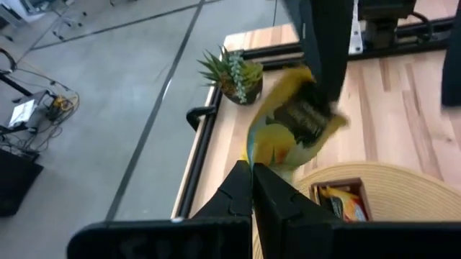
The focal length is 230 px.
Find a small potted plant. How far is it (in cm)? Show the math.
Pixel: (234, 74)
Edges: (204, 58), (261, 91)
Apparent size = √((261 - 204)² + (91 - 58)²) = 66 px
Real size ≈ 14.7 cm
Distance from the camera = focal length · real size / apparent size = 230 · 14.7 / 66 = 51.2 cm
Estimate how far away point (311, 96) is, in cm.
11.0
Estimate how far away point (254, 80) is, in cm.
50.8
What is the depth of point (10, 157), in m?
1.97
